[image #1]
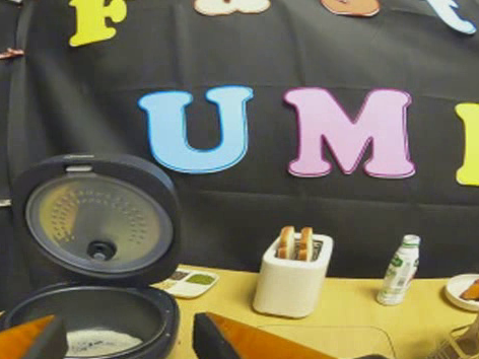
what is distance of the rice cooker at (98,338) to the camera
Estimated at 42.2 cm.
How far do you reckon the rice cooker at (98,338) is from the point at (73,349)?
They're about 4.8 cm apart.
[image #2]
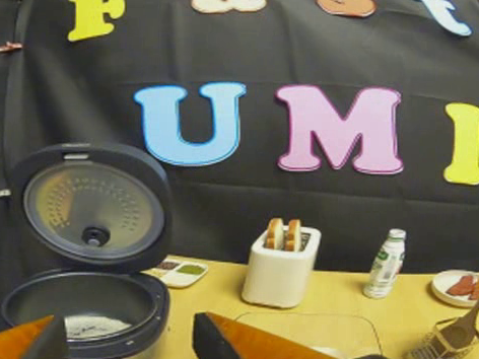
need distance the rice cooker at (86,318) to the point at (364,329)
Best guess: 52.0 cm.
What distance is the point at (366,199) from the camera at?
90.0 cm from the camera.
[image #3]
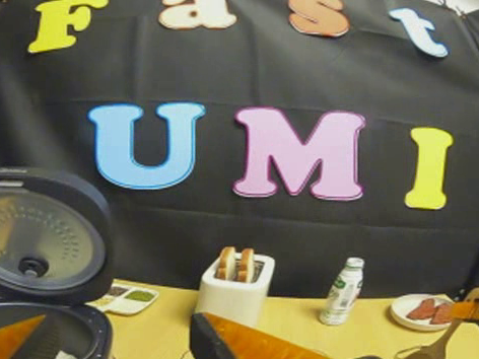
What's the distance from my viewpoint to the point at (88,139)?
The depth is 84.4 cm.
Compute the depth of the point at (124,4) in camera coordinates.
I'd estimate 82.7 cm.
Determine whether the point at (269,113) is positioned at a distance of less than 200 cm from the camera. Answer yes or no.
Yes
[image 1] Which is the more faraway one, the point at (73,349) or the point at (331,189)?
The point at (331,189) is more distant.
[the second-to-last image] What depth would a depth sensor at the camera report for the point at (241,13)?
That's 85.5 cm.
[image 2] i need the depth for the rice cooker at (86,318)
44.9 cm, roughly.
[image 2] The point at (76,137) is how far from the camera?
93.3 cm, roughly.
